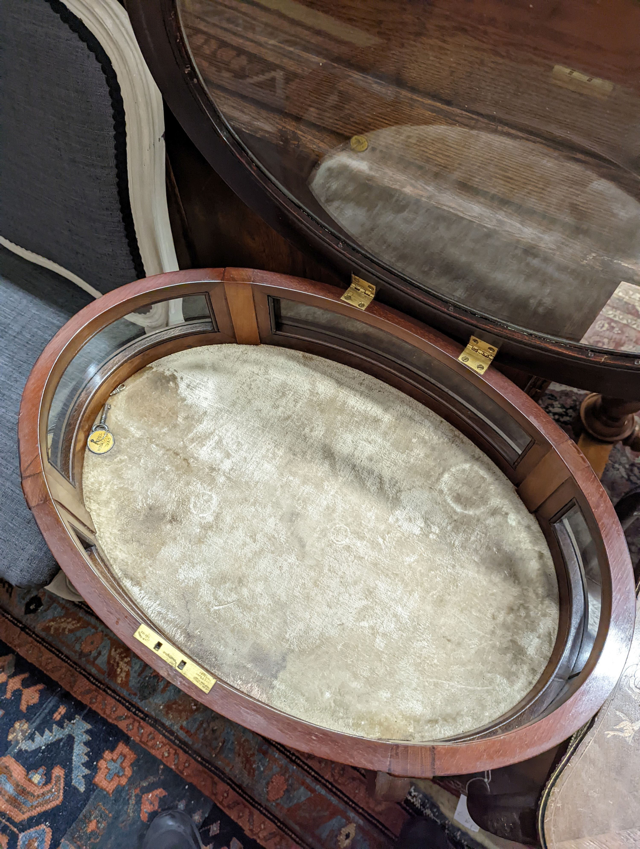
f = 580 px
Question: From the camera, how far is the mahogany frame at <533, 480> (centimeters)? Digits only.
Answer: 53.4

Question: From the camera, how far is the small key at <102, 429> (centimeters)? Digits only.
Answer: 58.6

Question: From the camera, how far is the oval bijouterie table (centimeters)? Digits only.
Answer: 55.4

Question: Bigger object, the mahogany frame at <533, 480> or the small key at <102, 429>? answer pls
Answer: mahogany frame

